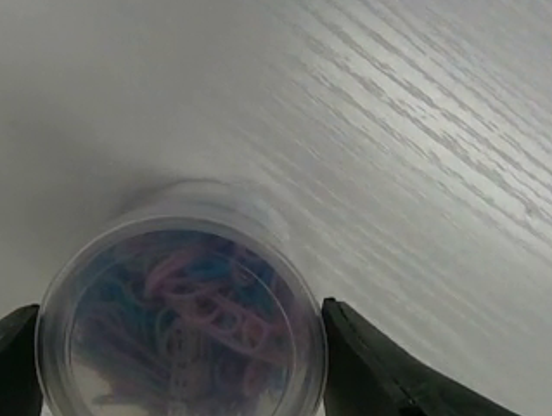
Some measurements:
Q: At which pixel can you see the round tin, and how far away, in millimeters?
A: [179, 364], 136 mm
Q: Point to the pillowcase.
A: I can't find the pillowcase in this picture.
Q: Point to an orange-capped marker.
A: I can't see the orange-capped marker here.
